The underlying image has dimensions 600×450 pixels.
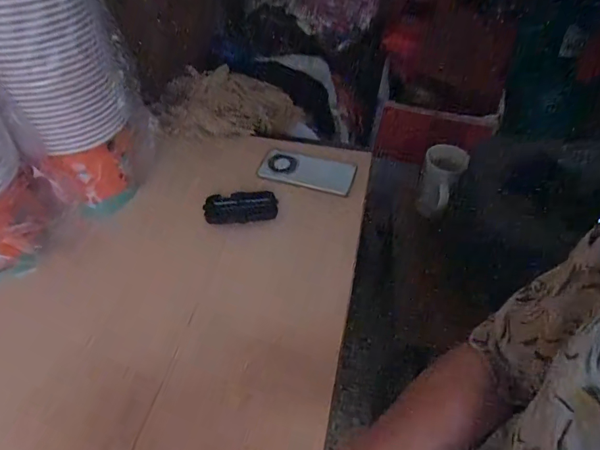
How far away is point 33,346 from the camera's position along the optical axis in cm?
62.3

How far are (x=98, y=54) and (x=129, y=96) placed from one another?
75mm

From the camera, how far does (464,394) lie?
37.9cm

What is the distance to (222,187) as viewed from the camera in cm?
72.0

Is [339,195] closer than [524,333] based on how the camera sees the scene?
No

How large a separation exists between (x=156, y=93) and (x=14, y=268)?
360mm

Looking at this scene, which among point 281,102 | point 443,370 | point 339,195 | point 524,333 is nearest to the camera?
point 524,333

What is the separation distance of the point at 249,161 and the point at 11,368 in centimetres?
47.1

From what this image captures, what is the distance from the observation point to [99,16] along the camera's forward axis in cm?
48.1

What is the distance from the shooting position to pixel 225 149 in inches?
29.81

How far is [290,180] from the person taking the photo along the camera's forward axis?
2.333 feet

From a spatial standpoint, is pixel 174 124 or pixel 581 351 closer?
pixel 581 351

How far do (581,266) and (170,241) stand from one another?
600mm

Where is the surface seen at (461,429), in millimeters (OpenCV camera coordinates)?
(143, 181, 369)

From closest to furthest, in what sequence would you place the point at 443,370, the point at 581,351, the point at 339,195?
the point at 581,351, the point at 443,370, the point at 339,195

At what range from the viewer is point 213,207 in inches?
25.31

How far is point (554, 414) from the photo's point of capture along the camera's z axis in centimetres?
26.8

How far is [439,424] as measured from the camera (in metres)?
0.37

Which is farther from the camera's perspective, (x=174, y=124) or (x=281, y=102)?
(x=281, y=102)

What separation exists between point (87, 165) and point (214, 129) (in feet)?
0.83

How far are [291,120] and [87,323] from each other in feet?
1.69

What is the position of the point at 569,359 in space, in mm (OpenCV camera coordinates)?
(174, 87, 268)

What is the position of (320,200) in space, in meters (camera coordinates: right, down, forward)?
(0.035, -0.041, 0.712)
